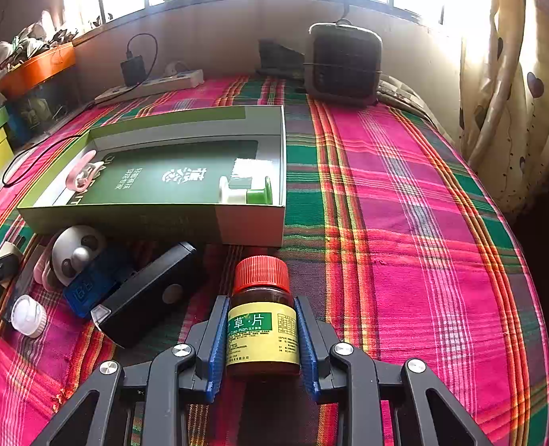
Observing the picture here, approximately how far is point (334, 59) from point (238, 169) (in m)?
0.24

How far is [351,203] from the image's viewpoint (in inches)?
7.21

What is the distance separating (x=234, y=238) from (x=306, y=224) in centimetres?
5.0

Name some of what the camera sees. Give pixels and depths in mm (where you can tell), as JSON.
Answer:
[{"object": "black case", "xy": [153, 293], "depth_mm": 106}, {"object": "white cap", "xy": [29, 316]}, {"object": "brown medicine bottle", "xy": [263, 333], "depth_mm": 88}, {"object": "green-and-white spool", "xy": [247, 191], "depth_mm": 148}]

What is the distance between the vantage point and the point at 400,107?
37.3 cm

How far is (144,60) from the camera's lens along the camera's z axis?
1.443 feet

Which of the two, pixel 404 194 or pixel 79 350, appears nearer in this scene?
pixel 79 350

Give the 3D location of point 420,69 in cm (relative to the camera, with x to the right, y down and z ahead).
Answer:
(34.2, -36.3, 41.3)

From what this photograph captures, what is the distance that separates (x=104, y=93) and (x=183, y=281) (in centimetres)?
58.1

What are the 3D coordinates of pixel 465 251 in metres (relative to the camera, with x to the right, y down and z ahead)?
(0.156, 0.019, 0.154)

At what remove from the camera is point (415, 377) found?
57mm

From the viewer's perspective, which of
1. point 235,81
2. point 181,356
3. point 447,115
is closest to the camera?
point 181,356

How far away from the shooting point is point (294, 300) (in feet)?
0.36

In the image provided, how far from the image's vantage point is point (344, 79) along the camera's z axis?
313 millimetres

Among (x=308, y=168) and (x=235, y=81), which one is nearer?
(x=308, y=168)

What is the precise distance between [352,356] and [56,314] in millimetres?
179

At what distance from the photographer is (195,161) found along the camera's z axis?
0.709ft

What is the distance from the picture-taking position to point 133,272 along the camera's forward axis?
12.9cm
